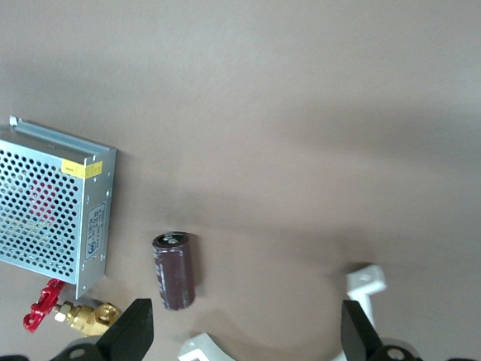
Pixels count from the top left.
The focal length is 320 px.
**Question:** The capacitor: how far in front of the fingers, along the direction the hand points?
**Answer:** 9.9cm

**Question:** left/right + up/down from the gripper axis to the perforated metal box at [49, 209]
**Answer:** 16.0cm to the left, then 4.4cm up

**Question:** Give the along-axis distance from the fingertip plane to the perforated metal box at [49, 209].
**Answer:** 8.7cm

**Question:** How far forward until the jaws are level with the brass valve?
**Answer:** 13.0cm

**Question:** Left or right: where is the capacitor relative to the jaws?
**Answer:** left

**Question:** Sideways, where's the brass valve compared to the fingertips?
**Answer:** 17.2cm to the left

